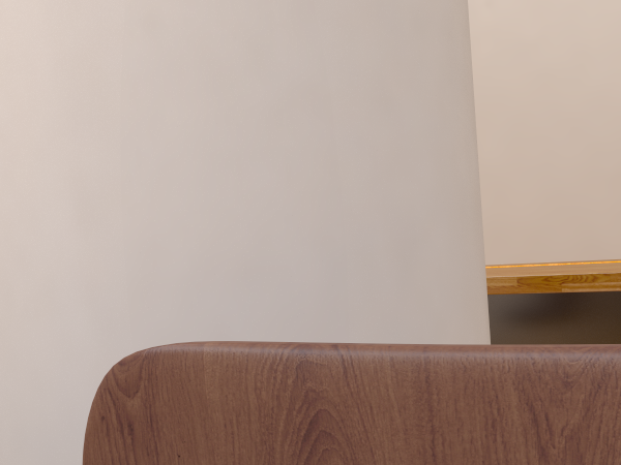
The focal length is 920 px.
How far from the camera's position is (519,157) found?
5.02 m

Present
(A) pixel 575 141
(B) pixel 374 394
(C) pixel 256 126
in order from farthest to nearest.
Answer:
1. (A) pixel 575 141
2. (C) pixel 256 126
3. (B) pixel 374 394

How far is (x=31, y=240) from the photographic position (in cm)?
63

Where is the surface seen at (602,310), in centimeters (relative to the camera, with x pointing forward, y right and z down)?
(301, 97, 26)

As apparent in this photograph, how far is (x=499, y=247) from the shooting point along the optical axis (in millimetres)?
5094

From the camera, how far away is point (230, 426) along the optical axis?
0.41 m

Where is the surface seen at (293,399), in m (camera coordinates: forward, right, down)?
(0.39, -0.01, 0.07)

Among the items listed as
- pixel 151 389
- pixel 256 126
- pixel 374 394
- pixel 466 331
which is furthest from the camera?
pixel 466 331

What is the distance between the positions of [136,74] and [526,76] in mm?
4633

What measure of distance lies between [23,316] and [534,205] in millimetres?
4570

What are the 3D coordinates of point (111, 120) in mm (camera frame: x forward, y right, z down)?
(601, -130, -73)

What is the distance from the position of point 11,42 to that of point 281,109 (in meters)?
0.20

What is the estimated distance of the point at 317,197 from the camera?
0.60m

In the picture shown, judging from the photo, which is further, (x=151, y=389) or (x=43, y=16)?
(x=43, y=16)

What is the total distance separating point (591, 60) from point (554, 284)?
278 cm

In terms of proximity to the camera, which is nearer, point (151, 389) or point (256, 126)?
point (151, 389)

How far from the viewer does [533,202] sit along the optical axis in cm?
498

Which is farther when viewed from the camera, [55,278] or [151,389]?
[55,278]

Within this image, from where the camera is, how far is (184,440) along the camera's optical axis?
417mm

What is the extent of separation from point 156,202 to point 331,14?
17cm

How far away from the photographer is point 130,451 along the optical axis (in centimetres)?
43

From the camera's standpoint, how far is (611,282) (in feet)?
7.49

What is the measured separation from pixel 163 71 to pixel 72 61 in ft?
0.21
